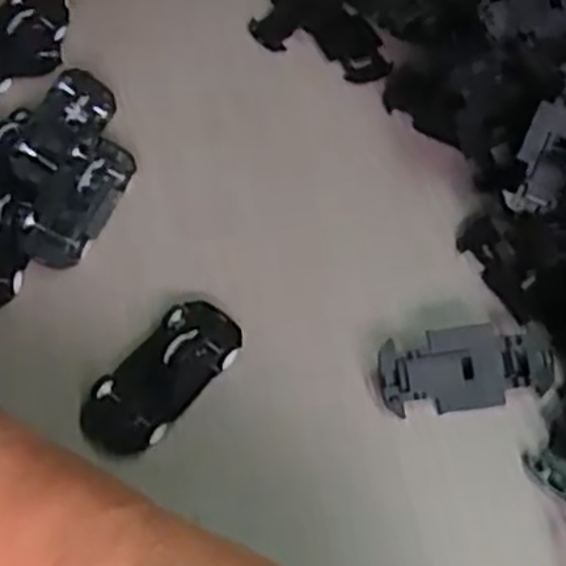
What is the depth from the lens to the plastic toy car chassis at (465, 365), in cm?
32.8
